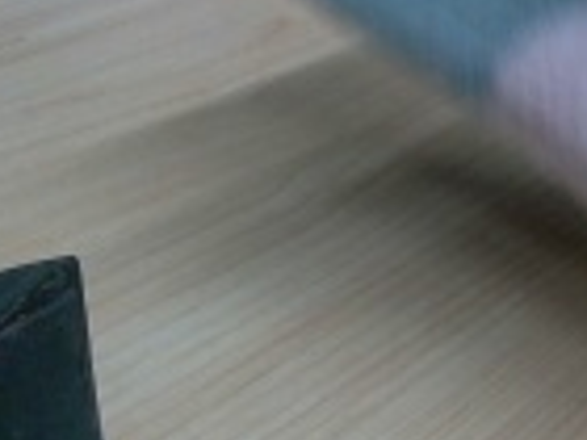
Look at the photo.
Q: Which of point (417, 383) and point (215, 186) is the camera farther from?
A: Point (215, 186)
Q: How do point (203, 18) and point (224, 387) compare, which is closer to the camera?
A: Point (224, 387)
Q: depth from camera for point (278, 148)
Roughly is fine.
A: 267 millimetres
